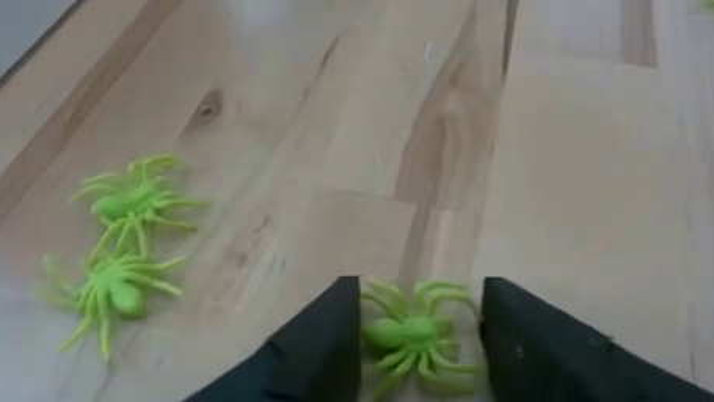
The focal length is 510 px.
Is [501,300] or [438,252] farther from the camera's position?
[438,252]

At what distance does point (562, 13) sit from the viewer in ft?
0.529

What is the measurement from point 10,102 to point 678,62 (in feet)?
0.644

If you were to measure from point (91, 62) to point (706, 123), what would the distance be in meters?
0.179

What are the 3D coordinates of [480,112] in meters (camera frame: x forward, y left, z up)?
(0.140, -0.034, 0.024)

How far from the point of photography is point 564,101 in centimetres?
14.0

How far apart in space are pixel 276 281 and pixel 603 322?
0.234 ft

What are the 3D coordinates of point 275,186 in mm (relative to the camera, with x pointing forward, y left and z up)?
(131, 21, 4)

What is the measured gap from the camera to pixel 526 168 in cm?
12.8

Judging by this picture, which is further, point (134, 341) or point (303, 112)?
point (303, 112)

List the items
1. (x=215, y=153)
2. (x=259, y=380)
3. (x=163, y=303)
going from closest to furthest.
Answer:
1. (x=259, y=380)
2. (x=163, y=303)
3. (x=215, y=153)

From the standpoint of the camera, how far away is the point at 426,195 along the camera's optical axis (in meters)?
0.126

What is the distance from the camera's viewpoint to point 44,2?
173 mm

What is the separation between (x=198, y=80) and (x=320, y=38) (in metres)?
0.040

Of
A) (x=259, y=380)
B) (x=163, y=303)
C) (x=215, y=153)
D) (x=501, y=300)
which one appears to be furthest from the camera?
(x=215, y=153)

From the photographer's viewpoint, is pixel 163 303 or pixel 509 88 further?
pixel 509 88

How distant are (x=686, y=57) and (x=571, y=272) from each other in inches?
3.35

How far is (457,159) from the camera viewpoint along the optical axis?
5.17 inches

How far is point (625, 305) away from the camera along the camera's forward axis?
4.19 inches

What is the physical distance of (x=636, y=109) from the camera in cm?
13.7

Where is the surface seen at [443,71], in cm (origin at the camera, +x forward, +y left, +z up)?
(15.0, -2.5, 3.8)

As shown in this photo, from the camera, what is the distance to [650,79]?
0.143 m

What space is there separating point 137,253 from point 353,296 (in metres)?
0.057
